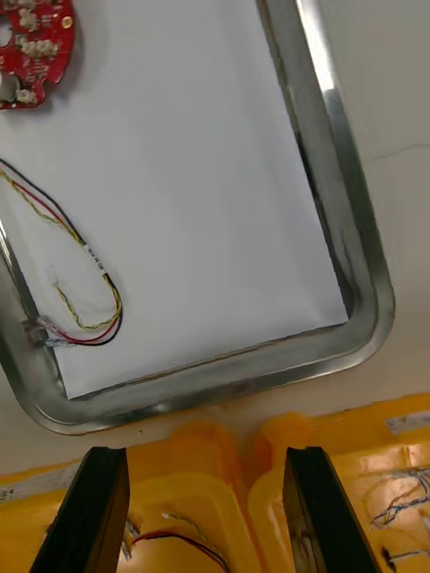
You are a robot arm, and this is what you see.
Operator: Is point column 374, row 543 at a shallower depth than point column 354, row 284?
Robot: nope
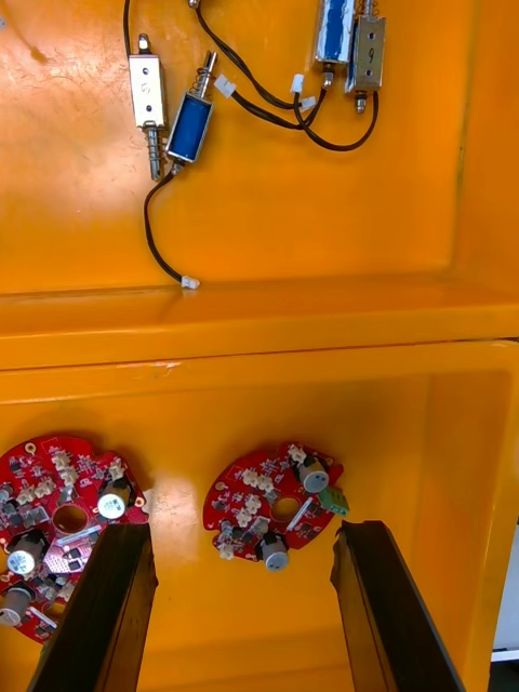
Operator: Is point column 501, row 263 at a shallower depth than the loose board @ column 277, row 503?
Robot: yep
